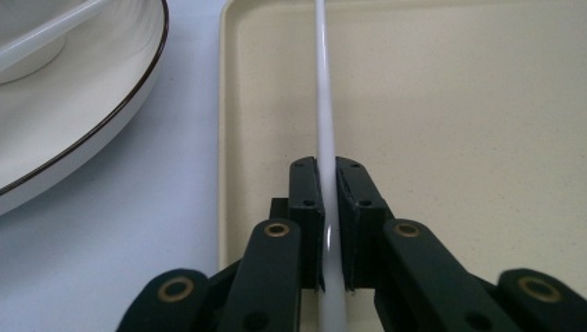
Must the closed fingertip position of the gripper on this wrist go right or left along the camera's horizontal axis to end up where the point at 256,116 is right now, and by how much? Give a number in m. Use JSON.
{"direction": "left", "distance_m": 0.026}

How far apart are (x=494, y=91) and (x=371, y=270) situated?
127mm

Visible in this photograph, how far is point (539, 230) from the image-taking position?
0.362 feet

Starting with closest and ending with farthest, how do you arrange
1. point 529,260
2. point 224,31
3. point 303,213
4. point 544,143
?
point 303,213 < point 529,260 < point 544,143 < point 224,31

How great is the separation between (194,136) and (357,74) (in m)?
0.087

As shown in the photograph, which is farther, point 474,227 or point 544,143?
point 544,143

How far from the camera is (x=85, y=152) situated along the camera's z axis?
0.096 meters

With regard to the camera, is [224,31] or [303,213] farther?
[224,31]

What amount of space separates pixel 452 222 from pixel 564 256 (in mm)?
39

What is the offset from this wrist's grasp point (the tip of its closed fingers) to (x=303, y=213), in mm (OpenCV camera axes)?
(-7, 4, -38)

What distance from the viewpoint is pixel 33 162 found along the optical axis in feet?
0.383

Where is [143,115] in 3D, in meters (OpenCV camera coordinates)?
(-0.070, -0.024, 0.140)

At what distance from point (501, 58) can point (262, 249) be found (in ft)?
0.573

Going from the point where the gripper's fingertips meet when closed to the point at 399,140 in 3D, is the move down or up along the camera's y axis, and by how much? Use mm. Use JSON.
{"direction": "up", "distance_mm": 19}

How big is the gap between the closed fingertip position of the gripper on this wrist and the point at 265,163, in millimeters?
25

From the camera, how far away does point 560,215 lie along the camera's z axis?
0.114m

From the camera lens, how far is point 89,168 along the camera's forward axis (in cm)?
12.4

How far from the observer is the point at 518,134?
13.5 cm

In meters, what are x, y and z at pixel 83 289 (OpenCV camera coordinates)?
(-0.069, 0.041, 0.098)

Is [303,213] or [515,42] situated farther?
[515,42]

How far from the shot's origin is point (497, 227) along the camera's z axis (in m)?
0.111

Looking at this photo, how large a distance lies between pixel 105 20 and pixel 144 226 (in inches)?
4.86

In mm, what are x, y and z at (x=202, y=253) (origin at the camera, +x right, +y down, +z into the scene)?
(-32, 31, 106)

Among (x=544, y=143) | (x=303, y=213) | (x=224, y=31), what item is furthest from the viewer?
(x=224, y=31)

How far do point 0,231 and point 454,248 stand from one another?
16.4 centimetres

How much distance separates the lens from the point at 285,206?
89 millimetres

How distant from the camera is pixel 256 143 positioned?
129 mm
